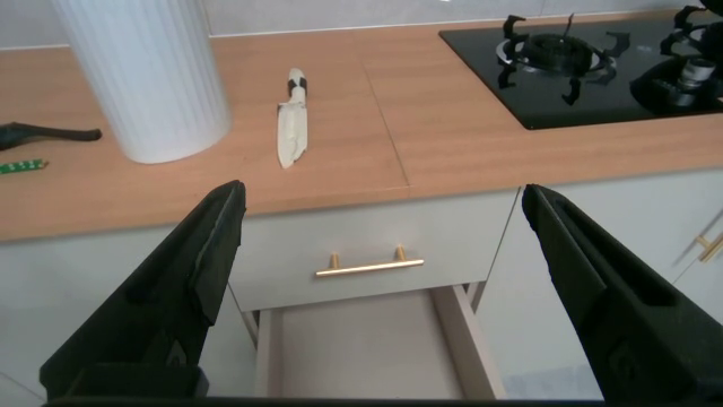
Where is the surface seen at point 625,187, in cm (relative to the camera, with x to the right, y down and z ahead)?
(30.3, -1.8, 41.0)

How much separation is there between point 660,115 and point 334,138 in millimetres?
397

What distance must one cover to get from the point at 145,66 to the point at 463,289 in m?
0.48

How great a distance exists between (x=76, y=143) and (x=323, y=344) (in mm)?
432

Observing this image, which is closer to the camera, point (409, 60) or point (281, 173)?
point (281, 173)

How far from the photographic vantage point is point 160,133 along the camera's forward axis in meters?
0.38

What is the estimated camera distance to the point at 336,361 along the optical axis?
57.3 centimetres

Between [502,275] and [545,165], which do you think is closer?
[545,165]

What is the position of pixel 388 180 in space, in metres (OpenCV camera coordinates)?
(0.034, -0.022, 0.370)

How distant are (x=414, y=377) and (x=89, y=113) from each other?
1.911 feet

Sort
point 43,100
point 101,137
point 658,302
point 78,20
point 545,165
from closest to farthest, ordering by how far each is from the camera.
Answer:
point 658,302, point 78,20, point 545,165, point 101,137, point 43,100

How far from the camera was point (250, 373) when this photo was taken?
24.37 inches

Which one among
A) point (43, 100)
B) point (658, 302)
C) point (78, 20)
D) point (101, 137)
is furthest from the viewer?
point (43, 100)

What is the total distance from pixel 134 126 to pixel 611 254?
1.341ft

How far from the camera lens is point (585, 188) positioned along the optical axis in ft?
1.32

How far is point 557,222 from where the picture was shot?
0.10 meters

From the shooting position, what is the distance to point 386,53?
0.62 meters

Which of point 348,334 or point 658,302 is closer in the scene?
point 658,302

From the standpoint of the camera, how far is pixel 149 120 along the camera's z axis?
0.37m

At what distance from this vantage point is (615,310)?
0.08 meters

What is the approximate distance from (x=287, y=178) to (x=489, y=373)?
0.34 meters

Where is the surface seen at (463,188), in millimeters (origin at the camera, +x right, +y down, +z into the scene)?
(109, -15, 369)

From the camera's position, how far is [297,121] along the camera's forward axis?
17.36 inches
